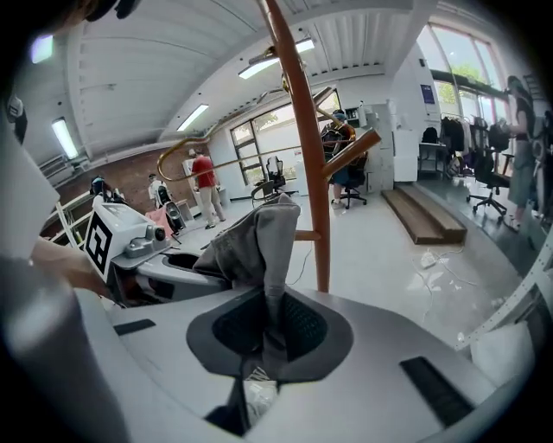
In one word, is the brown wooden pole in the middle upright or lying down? Upright
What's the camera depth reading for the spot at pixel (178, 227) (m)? 3.12 meters.
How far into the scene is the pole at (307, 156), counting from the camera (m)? 0.18 meters.
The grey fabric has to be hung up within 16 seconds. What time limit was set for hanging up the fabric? The time limit is 16 seconds.
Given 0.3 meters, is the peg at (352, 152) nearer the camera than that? Yes.
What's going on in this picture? A fisheye view shows a gripper with grey fabric in front of a brown wooden pole, in a bright room with people, office chairs and a low wooden platform.
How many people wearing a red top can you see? There is one person wearing a red top.
